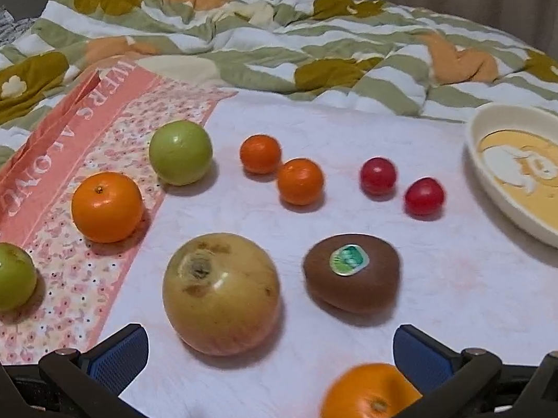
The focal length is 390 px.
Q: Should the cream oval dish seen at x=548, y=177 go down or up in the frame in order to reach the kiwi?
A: down
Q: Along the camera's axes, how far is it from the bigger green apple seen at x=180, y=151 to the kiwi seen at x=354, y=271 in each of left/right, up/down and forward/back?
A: 12.0 cm to the right, 8.7 cm down, 7.5 cm back
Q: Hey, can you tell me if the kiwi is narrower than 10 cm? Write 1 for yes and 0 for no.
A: 1
